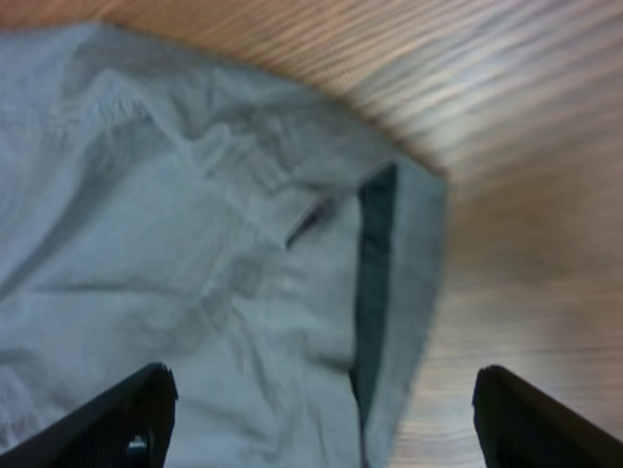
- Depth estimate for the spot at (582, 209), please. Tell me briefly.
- That's 0.176 metres.
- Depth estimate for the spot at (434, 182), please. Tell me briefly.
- That's 0.194 metres.
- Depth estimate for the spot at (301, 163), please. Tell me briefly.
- That's 0.223 metres.
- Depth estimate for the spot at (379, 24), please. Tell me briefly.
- That's 0.192 metres.
